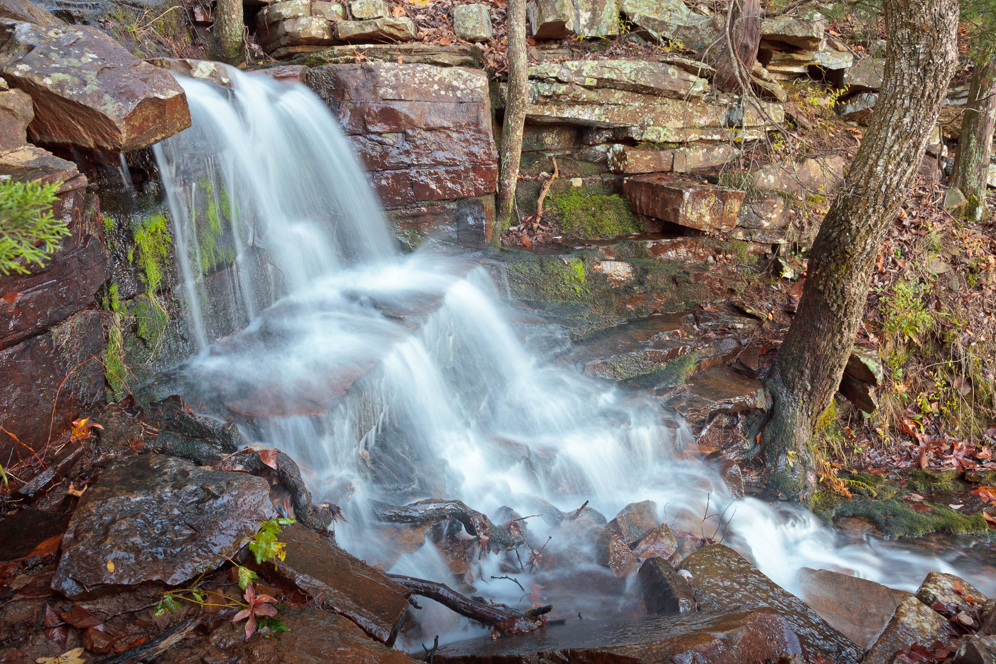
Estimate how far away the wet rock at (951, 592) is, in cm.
312.9
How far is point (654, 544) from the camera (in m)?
4.29
